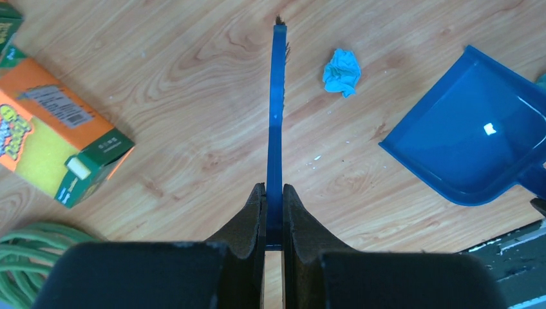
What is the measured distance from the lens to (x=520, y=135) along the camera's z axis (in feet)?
0.807

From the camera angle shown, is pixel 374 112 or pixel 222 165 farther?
pixel 222 165

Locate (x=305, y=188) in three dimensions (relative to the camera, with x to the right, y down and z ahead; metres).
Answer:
(0.033, 0.039, 0.339)

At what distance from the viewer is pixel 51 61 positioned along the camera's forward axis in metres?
0.299

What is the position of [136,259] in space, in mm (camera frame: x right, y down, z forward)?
(-17, 12, 33)

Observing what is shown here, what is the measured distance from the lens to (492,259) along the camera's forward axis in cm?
35.9

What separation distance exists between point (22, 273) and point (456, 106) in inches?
23.94

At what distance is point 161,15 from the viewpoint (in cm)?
27.5

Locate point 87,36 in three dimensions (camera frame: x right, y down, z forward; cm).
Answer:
(-19.9, -12.6, 28.7)

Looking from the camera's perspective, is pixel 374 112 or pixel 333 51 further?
pixel 374 112

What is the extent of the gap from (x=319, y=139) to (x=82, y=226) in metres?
0.346

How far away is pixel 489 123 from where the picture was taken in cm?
26.0

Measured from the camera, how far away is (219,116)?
0.311 m

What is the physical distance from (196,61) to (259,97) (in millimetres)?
76

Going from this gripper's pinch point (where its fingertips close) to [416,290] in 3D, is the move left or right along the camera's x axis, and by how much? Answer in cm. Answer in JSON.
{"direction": "right", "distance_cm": 1.7}

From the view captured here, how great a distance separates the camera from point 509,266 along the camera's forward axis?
1.183 feet

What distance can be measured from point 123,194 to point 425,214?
38.4cm

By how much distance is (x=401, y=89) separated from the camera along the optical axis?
0.946ft

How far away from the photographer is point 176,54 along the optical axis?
0.289m

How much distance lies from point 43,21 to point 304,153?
0.306 metres

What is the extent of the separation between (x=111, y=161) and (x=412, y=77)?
321mm

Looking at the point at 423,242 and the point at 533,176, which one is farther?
the point at 423,242

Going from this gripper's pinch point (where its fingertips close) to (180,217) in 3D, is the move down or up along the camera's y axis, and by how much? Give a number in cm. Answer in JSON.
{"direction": "down", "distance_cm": 6.2}

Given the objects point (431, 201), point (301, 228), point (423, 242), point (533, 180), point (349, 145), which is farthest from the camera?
point (423, 242)

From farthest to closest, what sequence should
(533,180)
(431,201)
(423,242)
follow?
(423,242) → (431,201) → (533,180)

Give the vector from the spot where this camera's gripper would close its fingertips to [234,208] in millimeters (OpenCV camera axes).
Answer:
(-55, 48, 207)

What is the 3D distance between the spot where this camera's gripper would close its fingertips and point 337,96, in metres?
0.179
